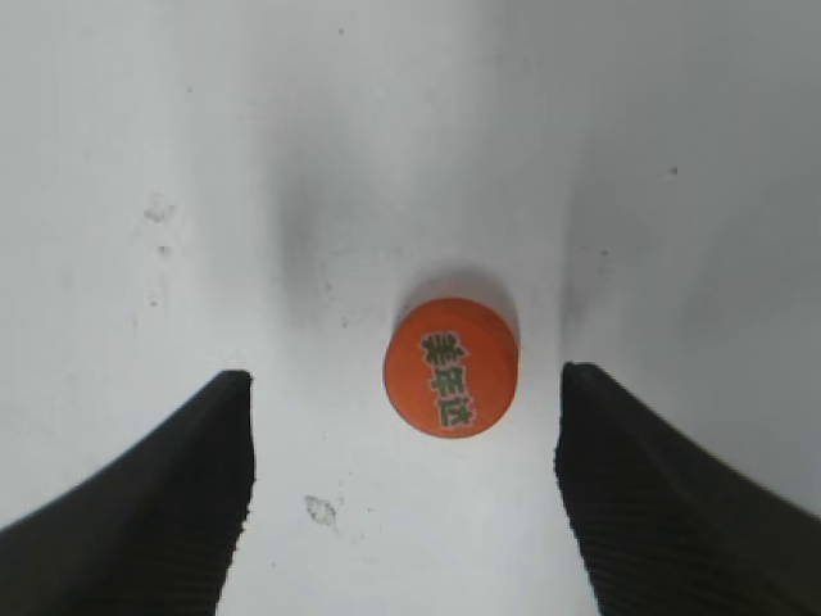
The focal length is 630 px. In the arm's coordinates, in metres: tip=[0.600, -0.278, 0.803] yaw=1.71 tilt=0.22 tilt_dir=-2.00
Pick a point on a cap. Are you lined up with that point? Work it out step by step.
Cap: pixel (450, 367)
Going straight down, the gripper lands at: (413, 398)
Offset right in the picture ≈ 0.008 m
Offset up in the picture ≈ 0.007 m
Picture right, in the arm's axes = (cos(yaw), sin(yaw)) = (cos(1.71), sin(1.71)) = (-0.139, 0.990)
Picture up, in the arm's axes = (-sin(yaw), cos(yaw)) = (-0.990, -0.139)
Move = offset right * picture right + offset up * picture up = 0.008 * (-0.139, 0.990) + 0.007 * (-0.990, -0.139) = (-0.008, 0.007) m
Target = tip + move = (0.600, -0.278) + (-0.008, 0.007) = (0.592, -0.271) m
Distance to move = sqrt((-0.008)^2 + 0.007^2) = 0.011 m
Lined up (within 0.02 m)? 0.011 < 0.02, so yes
